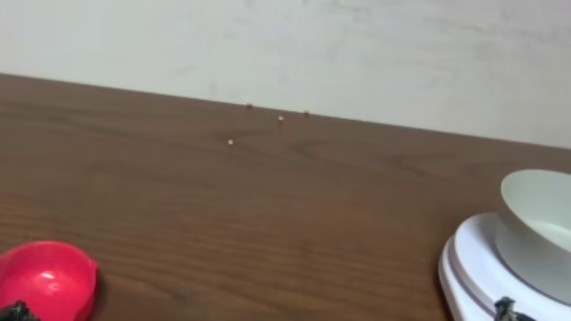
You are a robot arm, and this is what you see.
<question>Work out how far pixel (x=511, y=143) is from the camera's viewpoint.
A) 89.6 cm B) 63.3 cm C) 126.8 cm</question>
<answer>B</answer>
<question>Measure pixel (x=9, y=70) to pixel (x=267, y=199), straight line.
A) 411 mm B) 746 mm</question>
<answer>A</answer>
